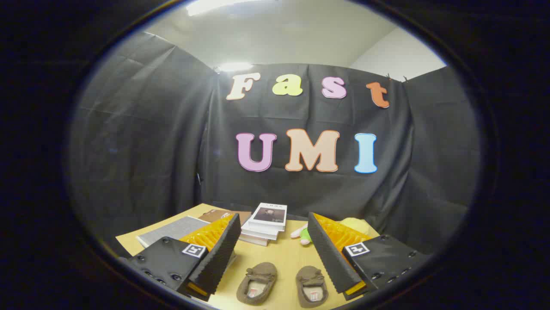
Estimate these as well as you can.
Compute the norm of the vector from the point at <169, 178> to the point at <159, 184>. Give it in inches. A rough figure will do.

It's about 4 in.

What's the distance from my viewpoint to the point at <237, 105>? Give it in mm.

Somewhere near 1042 mm.

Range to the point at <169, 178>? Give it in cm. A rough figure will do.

The point at <169, 178> sits about 74 cm away.

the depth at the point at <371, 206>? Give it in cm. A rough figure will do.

Roughly 78 cm.

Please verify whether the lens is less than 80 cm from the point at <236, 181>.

no

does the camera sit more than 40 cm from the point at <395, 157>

yes

